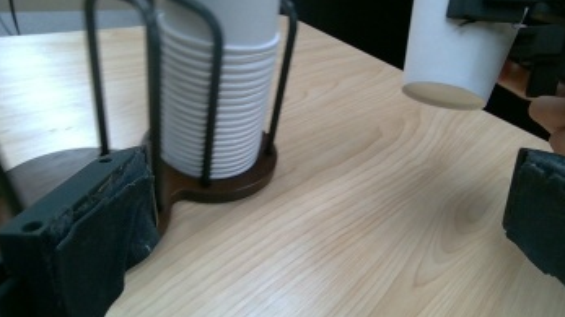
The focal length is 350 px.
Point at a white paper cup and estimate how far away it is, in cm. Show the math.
Pixel: (456, 51)
Edges: (411, 23), (514, 35)
Size in the image = sqrt((514 - 411)^2 + (35 - 23)^2) = 104 px
Actual size: about 6.0 cm
Depth = focal length * actual size / size in the image = 350 * 6.0 / 104 = 20.2 cm
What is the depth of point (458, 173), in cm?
35.0
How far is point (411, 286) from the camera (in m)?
0.226
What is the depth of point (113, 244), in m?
0.069
